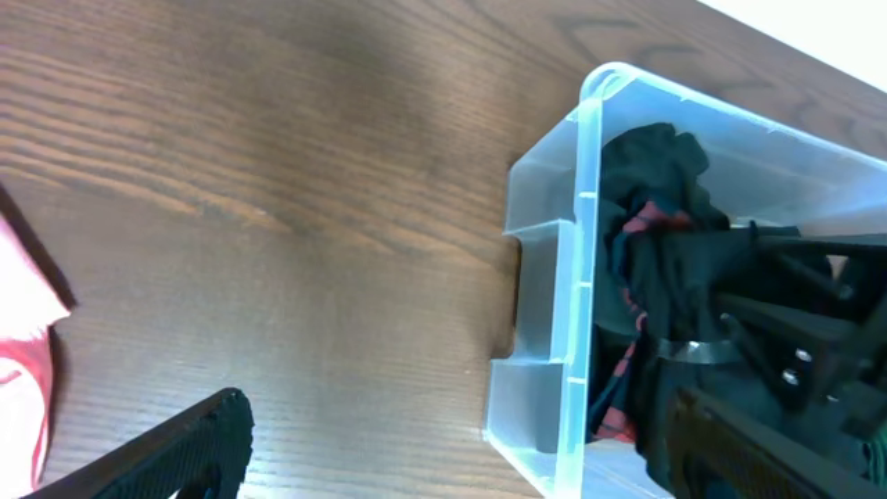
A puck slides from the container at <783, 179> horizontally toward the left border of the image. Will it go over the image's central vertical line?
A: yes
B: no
A
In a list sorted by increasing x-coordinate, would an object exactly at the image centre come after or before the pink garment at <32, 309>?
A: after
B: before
A
